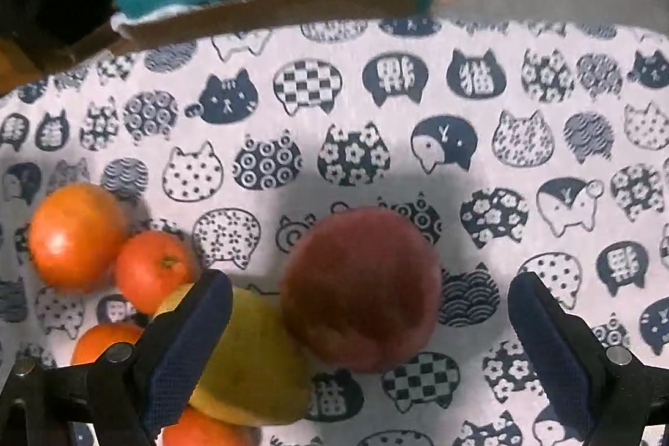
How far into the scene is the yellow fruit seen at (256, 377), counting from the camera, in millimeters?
128 mm

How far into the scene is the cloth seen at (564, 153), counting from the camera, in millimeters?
216 mm

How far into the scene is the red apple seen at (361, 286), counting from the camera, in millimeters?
132 mm

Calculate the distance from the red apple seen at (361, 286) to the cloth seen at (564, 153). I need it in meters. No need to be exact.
0.16 m

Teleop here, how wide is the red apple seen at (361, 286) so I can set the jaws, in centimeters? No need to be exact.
6 cm

